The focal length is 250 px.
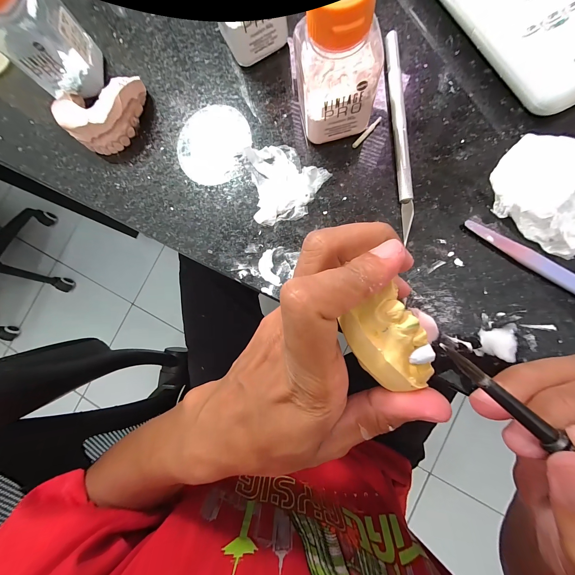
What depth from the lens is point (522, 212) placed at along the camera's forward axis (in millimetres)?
144

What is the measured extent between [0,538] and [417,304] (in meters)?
0.327

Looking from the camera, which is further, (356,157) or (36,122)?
(36,122)

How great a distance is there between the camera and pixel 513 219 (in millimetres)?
148

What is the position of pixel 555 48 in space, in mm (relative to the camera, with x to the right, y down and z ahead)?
(146, -130, 138)

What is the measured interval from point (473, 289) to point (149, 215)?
0.713 ft

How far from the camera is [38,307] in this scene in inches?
43.38

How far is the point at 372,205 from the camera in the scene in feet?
0.538

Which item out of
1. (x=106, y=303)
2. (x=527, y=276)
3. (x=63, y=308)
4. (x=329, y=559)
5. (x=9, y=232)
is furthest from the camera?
(x=106, y=303)

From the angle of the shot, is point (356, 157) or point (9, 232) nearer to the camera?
point (356, 157)

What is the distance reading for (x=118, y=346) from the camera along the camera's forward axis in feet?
3.318

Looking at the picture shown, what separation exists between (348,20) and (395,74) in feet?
0.254

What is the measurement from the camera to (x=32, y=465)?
384 mm

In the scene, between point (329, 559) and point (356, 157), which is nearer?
point (356, 157)

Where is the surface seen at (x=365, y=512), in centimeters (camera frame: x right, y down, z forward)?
(8.5, 24.5, 27.7)

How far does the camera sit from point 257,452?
0.123 m

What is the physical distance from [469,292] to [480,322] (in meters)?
0.018

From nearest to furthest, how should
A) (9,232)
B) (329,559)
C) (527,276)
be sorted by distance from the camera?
(527,276)
(329,559)
(9,232)

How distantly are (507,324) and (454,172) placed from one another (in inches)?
3.82

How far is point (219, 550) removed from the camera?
188 mm

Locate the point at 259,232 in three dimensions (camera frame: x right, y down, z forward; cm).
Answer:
(-1.9, -3.7, 17.0)

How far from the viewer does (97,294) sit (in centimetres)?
136.2

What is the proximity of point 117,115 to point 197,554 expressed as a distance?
1.028 ft
